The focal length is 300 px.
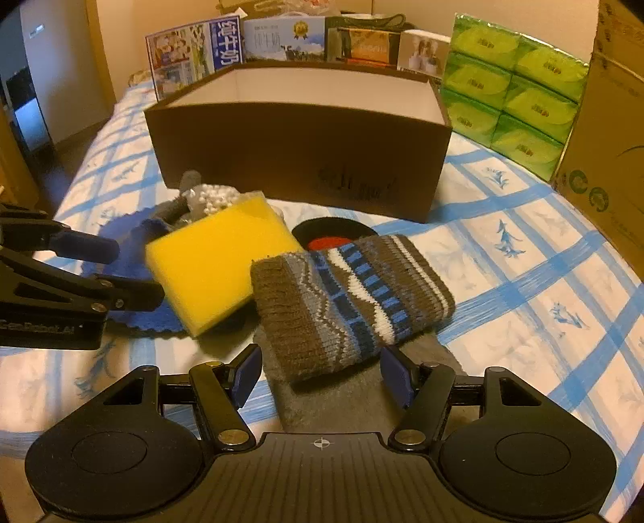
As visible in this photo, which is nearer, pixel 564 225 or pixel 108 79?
pixel 564 225

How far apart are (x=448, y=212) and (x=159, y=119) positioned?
0.360 meters

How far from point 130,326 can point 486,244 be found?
36.1 cm

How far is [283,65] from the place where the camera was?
1.360 feet

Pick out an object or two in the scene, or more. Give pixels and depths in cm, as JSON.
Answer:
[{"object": "flat grey felt-like cloth", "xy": [354, 394], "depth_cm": 18.4}, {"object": "knitted sock", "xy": [350, 297], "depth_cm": 20.7}]

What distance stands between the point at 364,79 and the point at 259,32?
53.5 centimetres

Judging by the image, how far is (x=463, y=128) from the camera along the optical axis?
486 mm

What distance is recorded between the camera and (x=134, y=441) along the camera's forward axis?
0.048 metres

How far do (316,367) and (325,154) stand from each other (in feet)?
0.676

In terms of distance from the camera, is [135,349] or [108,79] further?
[108,79]

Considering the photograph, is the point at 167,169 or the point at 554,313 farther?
the point at 167,169

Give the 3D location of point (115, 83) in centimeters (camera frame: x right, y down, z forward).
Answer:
(-113.7, -106.8, 109.5)

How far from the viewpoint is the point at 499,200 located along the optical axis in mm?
354

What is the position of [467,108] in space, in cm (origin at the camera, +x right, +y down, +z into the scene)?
(27.6, -32.2, 45.7)

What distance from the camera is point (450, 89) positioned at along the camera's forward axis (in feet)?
1.510

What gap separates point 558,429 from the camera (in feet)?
0.157

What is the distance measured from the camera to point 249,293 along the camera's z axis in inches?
8.17

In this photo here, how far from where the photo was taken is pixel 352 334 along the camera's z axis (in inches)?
7.26
